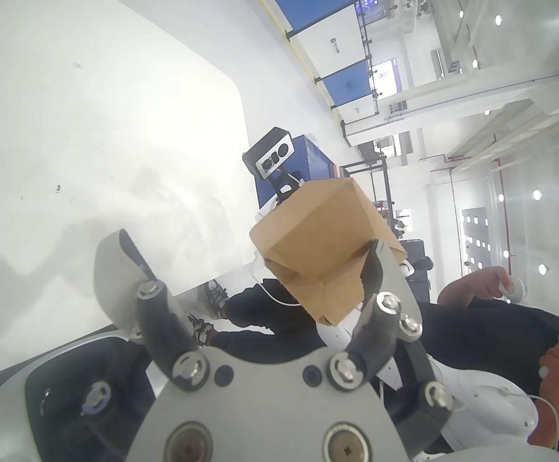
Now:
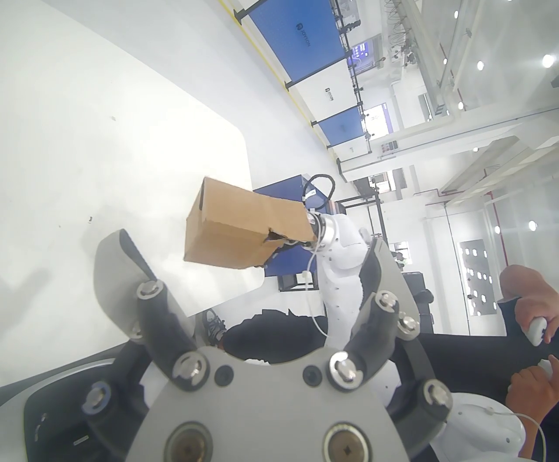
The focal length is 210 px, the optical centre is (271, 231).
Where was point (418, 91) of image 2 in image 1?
[431, 46]
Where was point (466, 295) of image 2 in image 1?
[463, 262]
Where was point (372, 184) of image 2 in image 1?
[377, 149]
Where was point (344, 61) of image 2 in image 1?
[352, 8]
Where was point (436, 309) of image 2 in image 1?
[432, 275]
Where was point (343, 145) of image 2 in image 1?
[349, 105]
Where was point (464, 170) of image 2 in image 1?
[473, 135]
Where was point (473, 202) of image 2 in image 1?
[479, 169]
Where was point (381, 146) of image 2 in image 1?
[388, 107]
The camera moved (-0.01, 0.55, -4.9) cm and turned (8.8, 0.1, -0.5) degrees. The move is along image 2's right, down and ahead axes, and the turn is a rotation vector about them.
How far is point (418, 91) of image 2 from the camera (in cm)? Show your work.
Match in image 1: (431, 46)
Lens distortion: too large to triangulate
Estimated depth ≈ 523.9 cm
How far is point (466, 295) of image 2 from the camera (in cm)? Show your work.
Match in image 1: (463, 262)
Lens distortion: too large to triangulate
Estimated depth ≈ 550.9 cm
